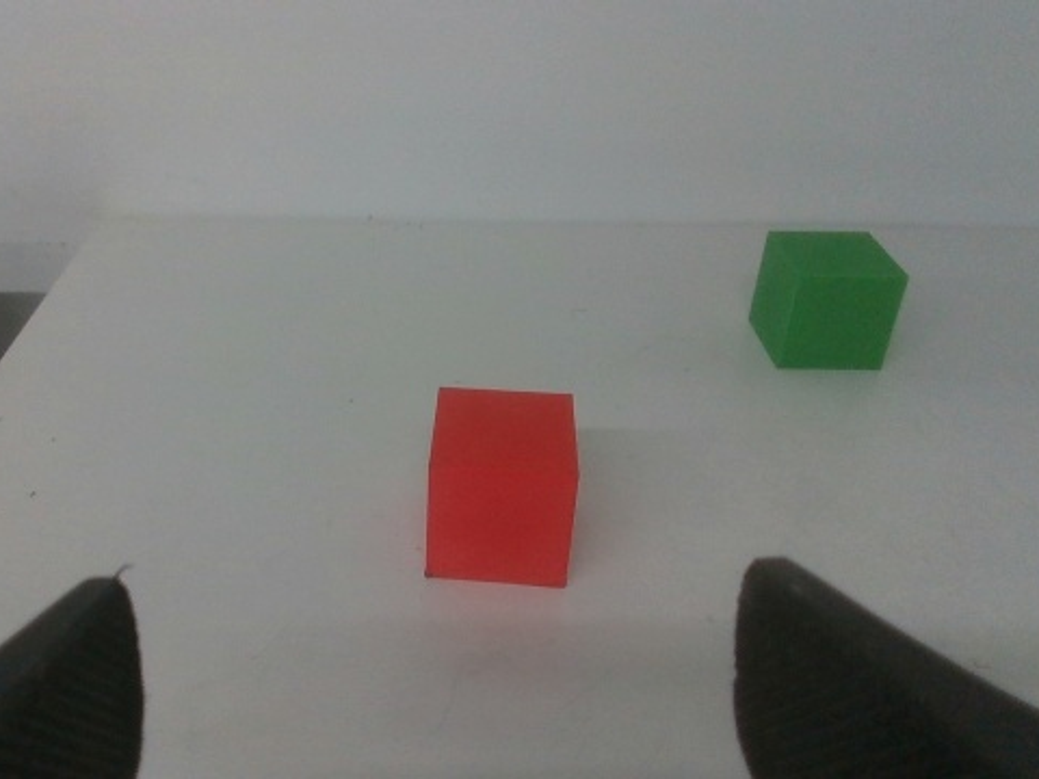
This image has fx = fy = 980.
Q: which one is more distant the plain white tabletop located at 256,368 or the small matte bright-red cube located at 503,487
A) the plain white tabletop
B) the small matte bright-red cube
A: A
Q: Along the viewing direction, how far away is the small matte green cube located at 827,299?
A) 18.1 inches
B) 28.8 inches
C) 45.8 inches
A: A
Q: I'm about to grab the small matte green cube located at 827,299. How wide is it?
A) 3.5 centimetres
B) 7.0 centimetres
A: B
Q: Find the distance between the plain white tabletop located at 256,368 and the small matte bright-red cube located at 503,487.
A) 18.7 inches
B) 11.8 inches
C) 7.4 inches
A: C
